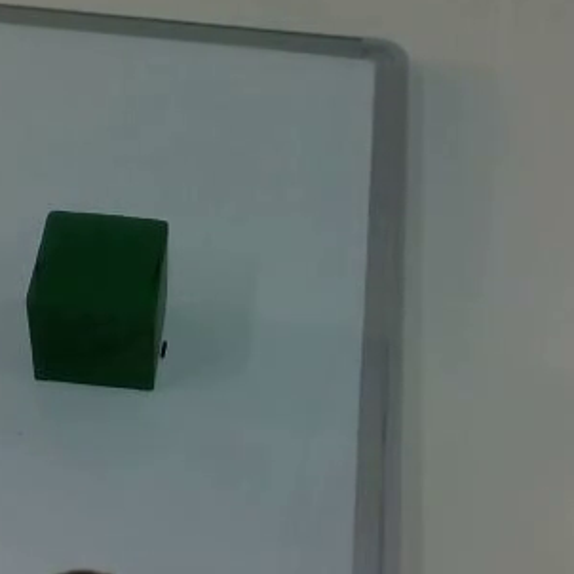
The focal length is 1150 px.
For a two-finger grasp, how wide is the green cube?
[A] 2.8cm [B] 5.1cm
B
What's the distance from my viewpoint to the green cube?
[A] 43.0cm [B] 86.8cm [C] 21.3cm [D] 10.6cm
A
